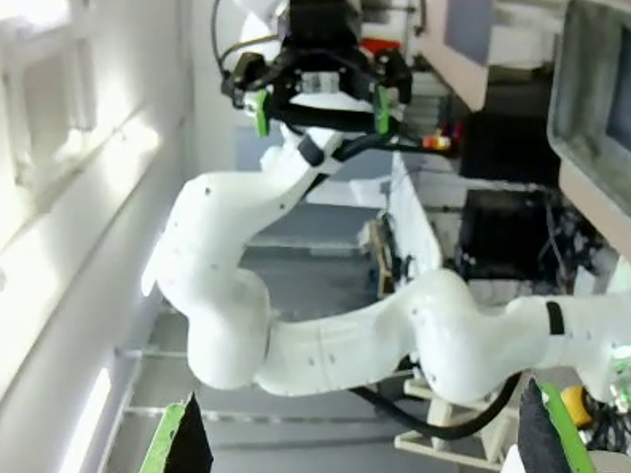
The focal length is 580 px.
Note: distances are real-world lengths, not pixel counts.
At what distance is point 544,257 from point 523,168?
110.1 centimetres

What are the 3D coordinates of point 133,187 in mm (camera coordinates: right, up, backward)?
(-1388, 380, -4312)

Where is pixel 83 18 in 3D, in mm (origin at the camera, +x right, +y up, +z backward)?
(-1421, 1341, -3233)

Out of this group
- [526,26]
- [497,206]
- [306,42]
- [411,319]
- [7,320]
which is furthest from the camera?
[497,206]

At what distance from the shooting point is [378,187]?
280.7cm

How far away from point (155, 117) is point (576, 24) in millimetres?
4629

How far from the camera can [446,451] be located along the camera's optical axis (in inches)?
98.34

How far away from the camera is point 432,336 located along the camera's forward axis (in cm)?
79.6

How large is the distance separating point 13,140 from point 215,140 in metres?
4.010

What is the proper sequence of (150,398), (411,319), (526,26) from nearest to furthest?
(411,319), (526,26), (150,398)

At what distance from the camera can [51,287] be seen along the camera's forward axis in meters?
2.900

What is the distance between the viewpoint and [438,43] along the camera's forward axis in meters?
2.228

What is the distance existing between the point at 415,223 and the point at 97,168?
2219 mm

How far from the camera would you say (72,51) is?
9.966ft

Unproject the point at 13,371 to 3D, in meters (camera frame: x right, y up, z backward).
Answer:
(-1.407, -0.618, -2.428)

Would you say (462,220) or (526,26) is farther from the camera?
(462,220)

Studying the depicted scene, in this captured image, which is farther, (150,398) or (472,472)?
(150,398)

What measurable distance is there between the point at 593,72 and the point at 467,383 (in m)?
0.472

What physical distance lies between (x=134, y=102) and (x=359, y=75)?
4183mm

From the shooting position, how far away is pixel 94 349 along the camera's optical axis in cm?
352.5

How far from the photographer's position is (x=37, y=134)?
270.4cm

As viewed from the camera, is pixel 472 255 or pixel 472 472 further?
pixel 472 472

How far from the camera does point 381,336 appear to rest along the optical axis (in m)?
0.826
